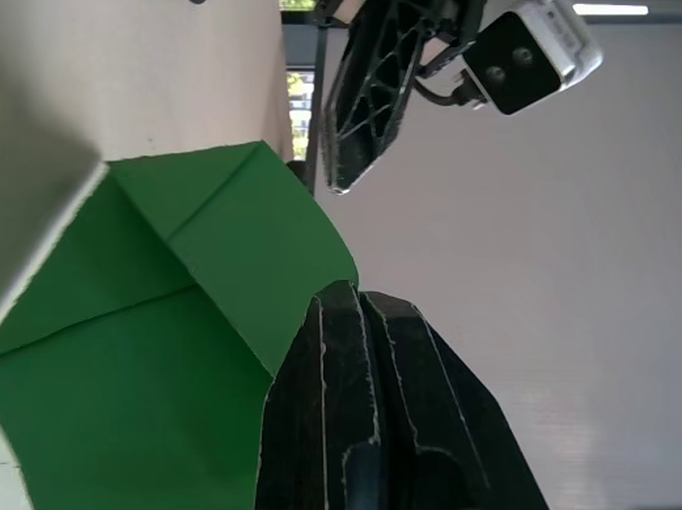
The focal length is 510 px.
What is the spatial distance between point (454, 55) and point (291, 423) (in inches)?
7.17

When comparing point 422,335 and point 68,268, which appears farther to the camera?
point 68,268

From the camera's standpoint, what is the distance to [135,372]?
0.434ft

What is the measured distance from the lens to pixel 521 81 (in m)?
0.204

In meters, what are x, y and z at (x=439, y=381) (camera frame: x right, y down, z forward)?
(0.013, 0.017, 0.068)

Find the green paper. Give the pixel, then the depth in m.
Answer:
(153, 360), 0.134 m

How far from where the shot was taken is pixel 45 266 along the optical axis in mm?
137

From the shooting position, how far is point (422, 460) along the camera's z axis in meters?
0.059

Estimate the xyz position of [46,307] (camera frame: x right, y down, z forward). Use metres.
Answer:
(-0.078, 0.014, 0.133)

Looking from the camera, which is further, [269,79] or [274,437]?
[269,79]

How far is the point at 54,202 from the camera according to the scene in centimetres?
16.7

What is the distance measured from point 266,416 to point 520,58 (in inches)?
7.19

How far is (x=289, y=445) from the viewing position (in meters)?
0.062

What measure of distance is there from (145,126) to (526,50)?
16.6 centimetres

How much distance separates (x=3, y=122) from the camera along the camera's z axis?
143 mm

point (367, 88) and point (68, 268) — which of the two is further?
point (367, 88)

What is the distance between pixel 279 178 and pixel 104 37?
0.363 feet

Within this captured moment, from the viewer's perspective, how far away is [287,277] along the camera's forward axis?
0.129 metres
